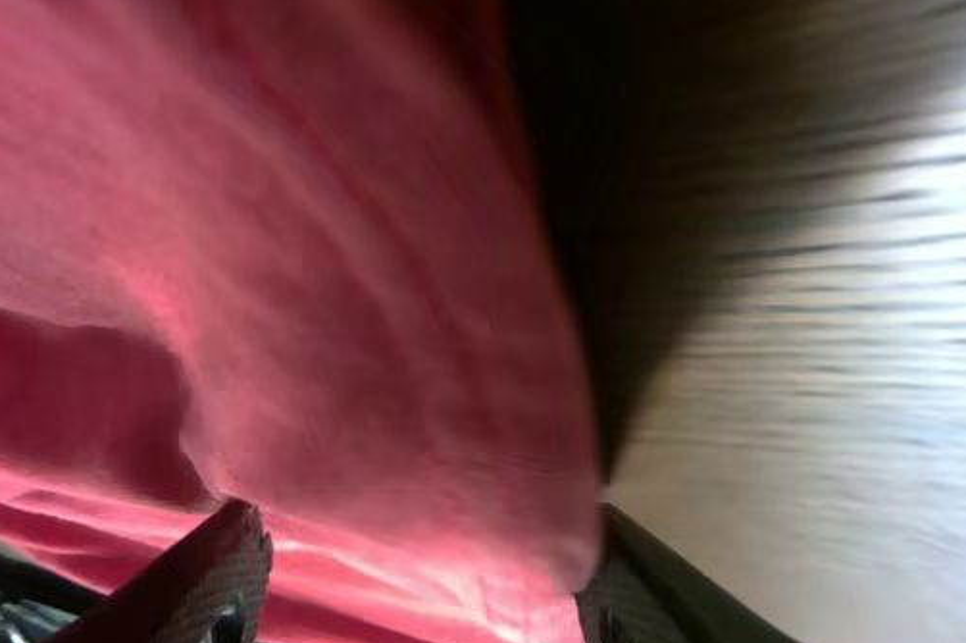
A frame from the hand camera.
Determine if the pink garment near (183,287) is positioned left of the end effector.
Yes
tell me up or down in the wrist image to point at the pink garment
Up
